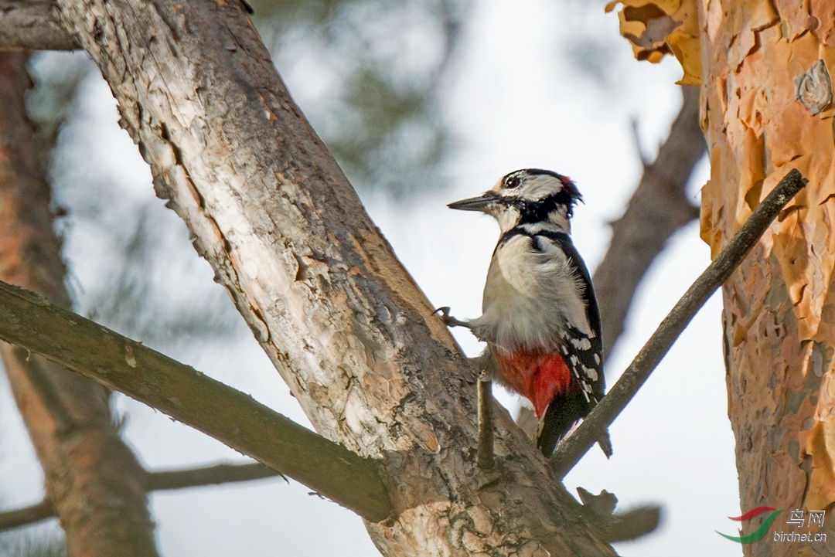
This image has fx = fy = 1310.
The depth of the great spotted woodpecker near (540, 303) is 95.2 centimeters.
